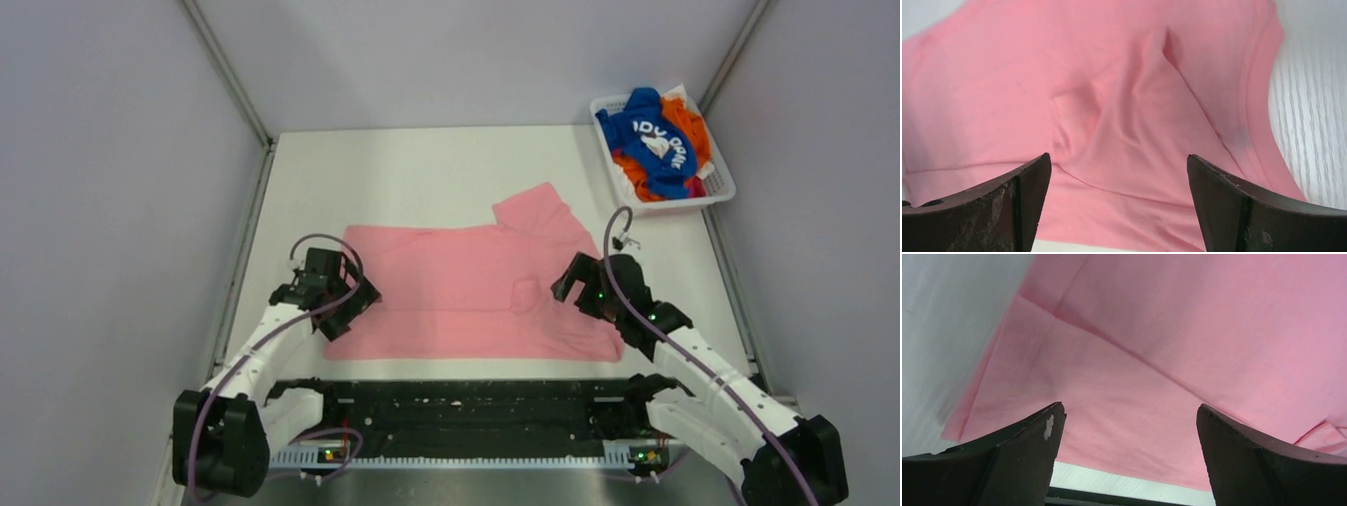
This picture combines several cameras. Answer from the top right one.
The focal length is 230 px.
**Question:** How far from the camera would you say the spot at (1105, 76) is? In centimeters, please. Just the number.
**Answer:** 22.1

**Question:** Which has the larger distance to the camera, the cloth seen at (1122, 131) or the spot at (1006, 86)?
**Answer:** spot at (1006, 86)

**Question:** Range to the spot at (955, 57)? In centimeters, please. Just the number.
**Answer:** 31.6

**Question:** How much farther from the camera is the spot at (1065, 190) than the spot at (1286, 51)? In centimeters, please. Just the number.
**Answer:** 10.4

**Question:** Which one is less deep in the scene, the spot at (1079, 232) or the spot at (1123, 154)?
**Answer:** spot at (1123, 154)

